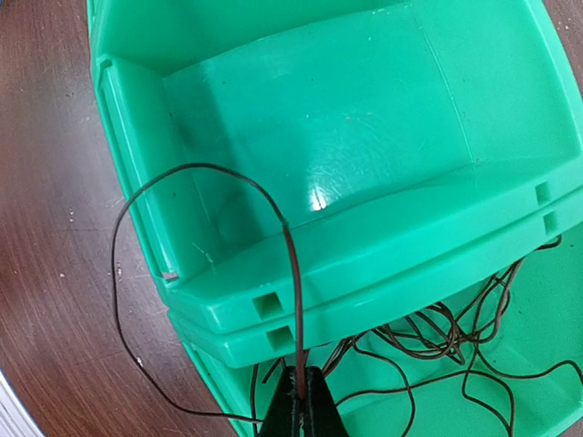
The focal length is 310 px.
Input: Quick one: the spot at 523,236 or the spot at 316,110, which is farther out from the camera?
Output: the spot at 316,110
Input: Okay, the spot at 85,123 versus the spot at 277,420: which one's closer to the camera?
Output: the spot at 277,420
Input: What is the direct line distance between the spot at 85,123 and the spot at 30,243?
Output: 9.3 cm
